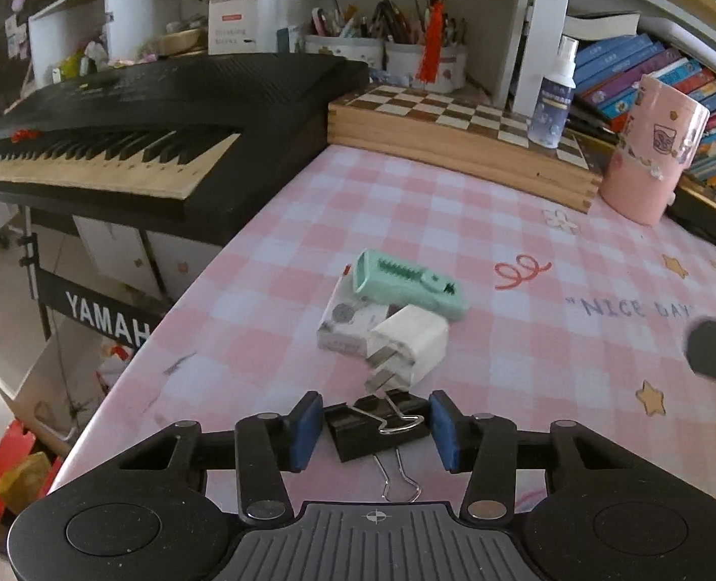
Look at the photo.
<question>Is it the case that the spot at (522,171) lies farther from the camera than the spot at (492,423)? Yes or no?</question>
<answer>Yes.</answer>
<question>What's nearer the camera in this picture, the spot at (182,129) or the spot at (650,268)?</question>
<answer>spot at (650,268)</answer>
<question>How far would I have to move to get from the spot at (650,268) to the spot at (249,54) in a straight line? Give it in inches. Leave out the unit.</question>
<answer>22.9</answer>
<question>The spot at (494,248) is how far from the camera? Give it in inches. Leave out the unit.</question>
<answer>10.3</answer>
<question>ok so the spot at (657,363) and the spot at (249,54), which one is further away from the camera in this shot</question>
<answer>spot at (249,54)</answer>
